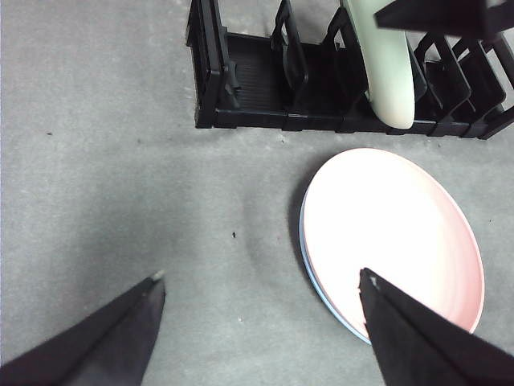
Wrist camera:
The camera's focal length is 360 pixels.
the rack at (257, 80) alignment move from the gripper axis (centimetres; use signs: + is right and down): [-0.7, -4.7]
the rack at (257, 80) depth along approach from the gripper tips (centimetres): 31.4
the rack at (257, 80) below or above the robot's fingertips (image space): above
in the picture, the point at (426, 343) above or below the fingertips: below
